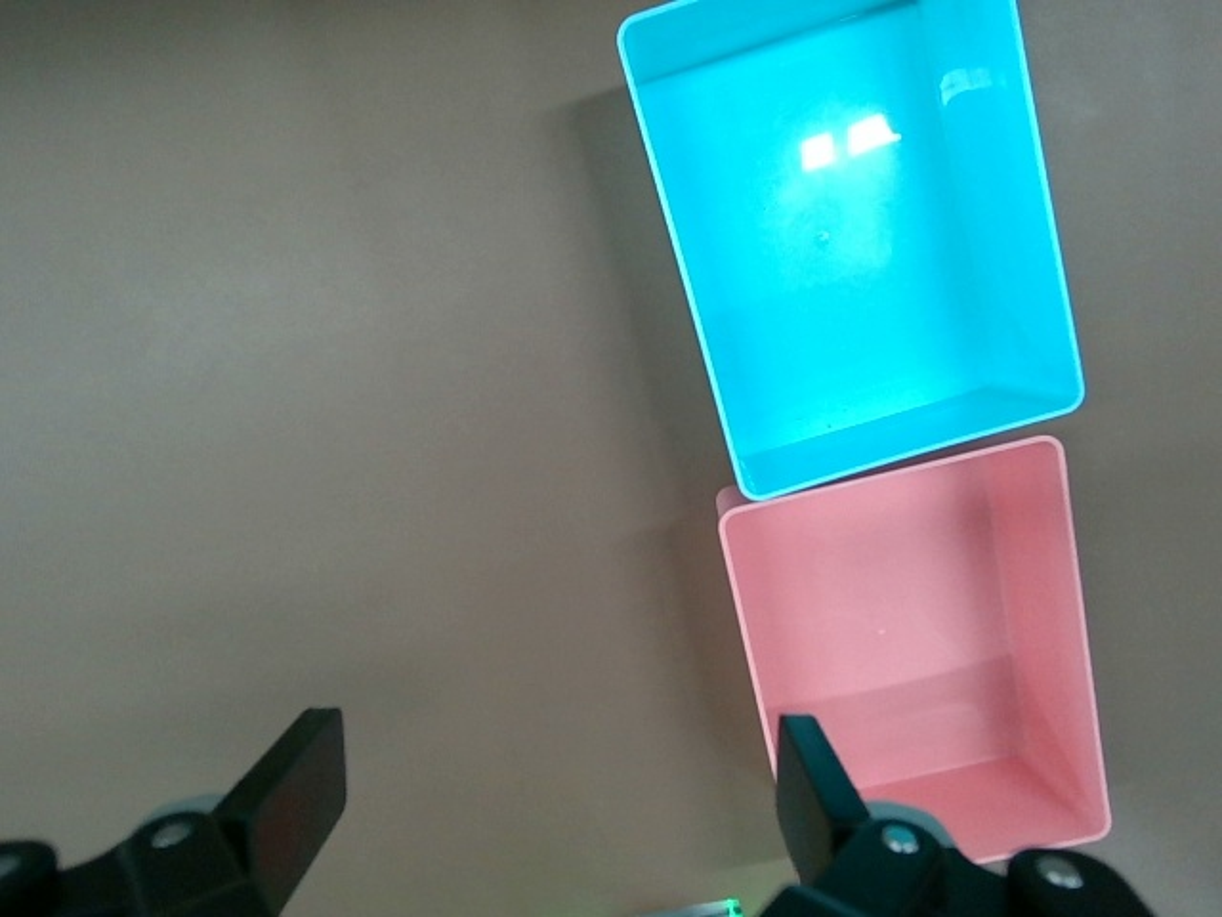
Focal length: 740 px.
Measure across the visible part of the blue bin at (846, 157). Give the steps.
Physical size ≈ 25.0 cm
Opposite edges: (679, 261), (1042, 162)
Size in the image = √((1042 − 679)² + (261 − 162)²) = 376 px
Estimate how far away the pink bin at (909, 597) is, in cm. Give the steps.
Physical size ≈ 25.3 cm
Opposite edges: (757, 692), (1085, 636)
Size in the image = √((1085 − 757)² + (692 − 636)²) = 333 px
Distance = focal length × physical size / size in the image = 740 × 25.3 / 333 = 56.2 cm
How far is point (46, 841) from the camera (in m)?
0.67
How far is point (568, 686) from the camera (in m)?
0.64
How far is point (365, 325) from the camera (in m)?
0.58
